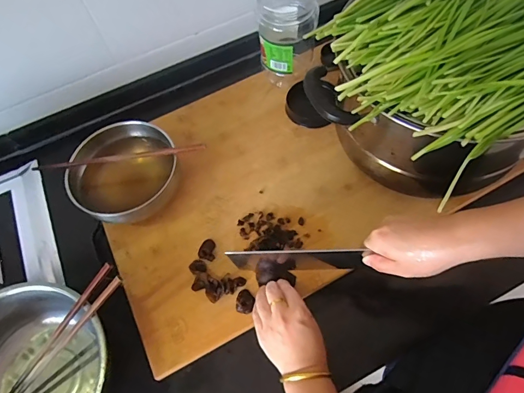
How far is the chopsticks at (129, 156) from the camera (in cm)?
51.0
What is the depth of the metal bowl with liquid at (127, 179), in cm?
53.5
